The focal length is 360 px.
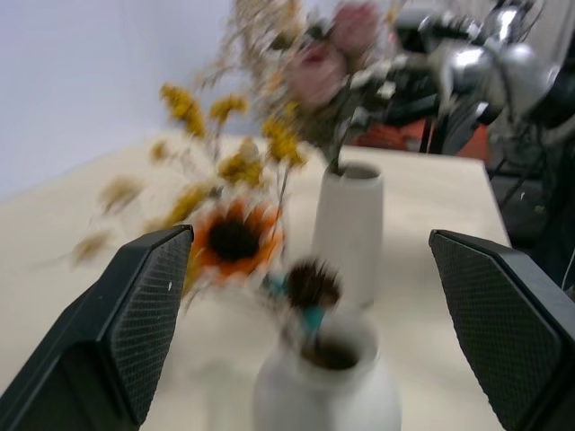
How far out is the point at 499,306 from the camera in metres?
0.07

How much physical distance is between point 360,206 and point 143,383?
0.28 meters

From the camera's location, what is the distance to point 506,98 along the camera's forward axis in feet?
1.30

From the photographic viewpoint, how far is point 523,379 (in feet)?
0.21

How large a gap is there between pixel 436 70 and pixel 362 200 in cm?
15.2

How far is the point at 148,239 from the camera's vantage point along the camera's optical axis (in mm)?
85

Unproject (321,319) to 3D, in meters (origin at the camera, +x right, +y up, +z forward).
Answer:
(0.016, -0.049, 0.168)

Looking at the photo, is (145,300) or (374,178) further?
(374,178)

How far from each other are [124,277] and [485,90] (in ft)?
1.45

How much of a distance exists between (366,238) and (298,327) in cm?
19.6

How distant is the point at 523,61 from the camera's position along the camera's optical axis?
374mm

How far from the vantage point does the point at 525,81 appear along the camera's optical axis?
0.38 metres

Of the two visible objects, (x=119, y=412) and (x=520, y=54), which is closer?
(x=119, y=412)

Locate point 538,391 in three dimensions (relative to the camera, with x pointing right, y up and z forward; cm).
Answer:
(4.4, -3.1, 6.2)

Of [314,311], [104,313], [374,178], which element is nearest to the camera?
[104,313]

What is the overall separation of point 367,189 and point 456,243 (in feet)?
0.79

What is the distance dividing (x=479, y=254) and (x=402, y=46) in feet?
1.08

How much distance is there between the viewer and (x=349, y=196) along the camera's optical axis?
0.33 m

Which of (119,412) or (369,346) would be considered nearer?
(119,412)

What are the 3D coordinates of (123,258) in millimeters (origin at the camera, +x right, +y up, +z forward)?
(-34, -9, 74)

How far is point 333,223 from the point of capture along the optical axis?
0.34 meters

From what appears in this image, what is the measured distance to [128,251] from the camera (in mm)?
77

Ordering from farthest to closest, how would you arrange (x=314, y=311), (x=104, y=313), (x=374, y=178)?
(x=374, y=178), (x=314, y=311), (x=104, y=313)
